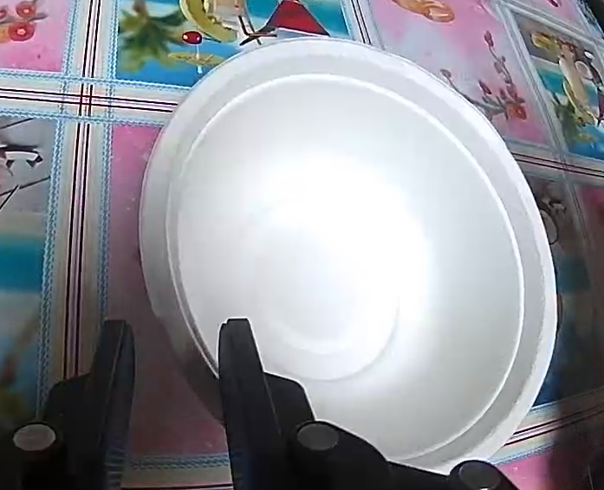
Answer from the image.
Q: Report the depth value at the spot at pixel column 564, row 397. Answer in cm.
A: 24.8 centimetres
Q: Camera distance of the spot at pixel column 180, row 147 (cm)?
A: 14.5 centimetres
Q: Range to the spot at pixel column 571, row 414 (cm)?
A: 24.7 centimetres
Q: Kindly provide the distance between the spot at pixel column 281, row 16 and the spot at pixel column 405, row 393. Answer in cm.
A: 19.2 centimetres
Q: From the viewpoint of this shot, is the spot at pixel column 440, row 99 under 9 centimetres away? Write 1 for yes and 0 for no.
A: 0
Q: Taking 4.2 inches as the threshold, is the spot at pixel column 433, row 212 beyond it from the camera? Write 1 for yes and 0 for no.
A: 1
